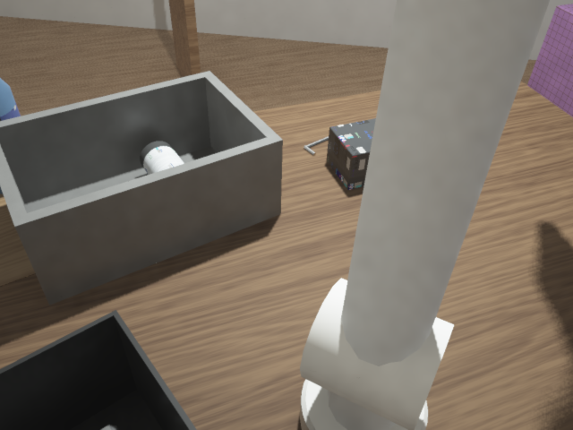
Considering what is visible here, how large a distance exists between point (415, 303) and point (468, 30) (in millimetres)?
176

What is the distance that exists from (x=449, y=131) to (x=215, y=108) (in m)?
0.54

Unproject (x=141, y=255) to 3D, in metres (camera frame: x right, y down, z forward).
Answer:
(-0.170, 0.048, 0.615)

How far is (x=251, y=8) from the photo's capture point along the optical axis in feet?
9.11

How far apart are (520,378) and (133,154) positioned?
1.862ft

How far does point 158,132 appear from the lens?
0.75m

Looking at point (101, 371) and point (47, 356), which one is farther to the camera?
point (101, 371)

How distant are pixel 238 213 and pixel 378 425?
0.32 meters

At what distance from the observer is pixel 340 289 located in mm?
412

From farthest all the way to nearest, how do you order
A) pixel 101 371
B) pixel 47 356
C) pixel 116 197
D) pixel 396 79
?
1. pixel 116 197
2. pixel 101 371
3. pixel 47 356
4. pixel 396 79

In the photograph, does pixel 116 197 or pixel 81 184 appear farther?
pixel 81 184

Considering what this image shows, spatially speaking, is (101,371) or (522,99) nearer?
(101,371)

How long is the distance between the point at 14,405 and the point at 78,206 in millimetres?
194

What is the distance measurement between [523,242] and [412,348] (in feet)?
1.27

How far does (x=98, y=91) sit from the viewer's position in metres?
2.39

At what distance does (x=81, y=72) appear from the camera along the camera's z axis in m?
2.52

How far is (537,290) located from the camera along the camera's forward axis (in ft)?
2.03

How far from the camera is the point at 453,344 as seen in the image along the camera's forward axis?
1.839ft

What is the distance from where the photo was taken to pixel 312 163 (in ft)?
2.61

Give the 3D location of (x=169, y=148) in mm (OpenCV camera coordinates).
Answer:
(-163, -93, 733)

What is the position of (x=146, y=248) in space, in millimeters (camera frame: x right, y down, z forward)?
(-163, 39, 613)

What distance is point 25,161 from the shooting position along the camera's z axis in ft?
2.20

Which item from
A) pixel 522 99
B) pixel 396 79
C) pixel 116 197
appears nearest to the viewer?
pixel 396 79
